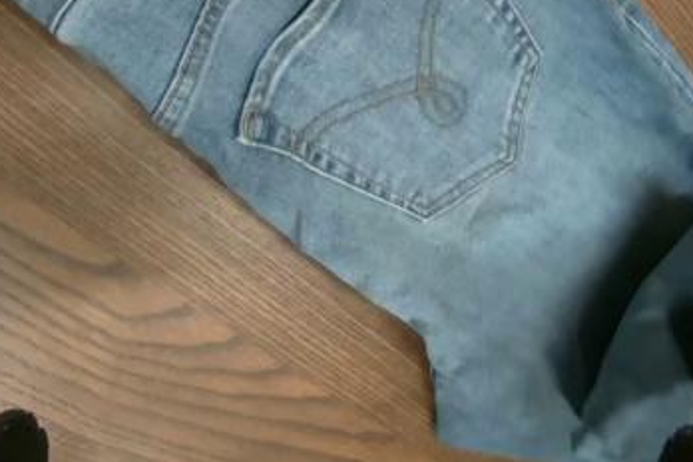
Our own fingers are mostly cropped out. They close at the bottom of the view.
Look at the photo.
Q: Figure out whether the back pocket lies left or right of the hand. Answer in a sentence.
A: To grasp the back pocket, the jaws have to slide right.
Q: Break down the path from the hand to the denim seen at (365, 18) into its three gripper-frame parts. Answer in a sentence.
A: In the tool frame, the denim is offset from the fingertips by 0.004 m to the right, 0.022 m up and 0.257 m forward.
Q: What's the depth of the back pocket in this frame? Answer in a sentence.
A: From where the picture was taken, the back pocket is about 0.327 m away.
